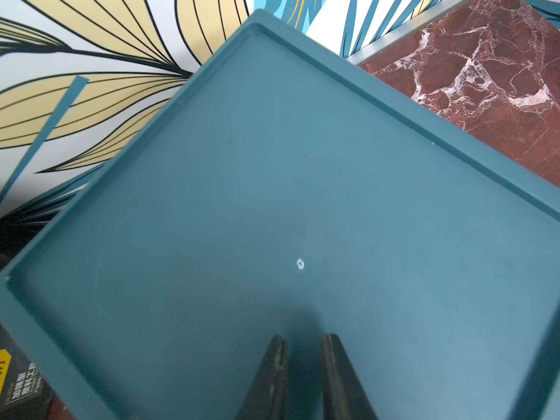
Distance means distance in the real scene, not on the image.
direct distance pixel <438, 78>–pixel <539, 359> = 0.40 metres
sensor-to-pixel <438, 78> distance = 0.36 metres
additional distance pixel <533, 111> beyond pixel <490, 322> = 0.24 metres
pixel <481, 229> to pixel <35, 78> straight line = 0.35 metres
pixel <35, 78> z-depth = 0.24 metres
pixel <481, 229> depth from viewpoint = 0.10 metres
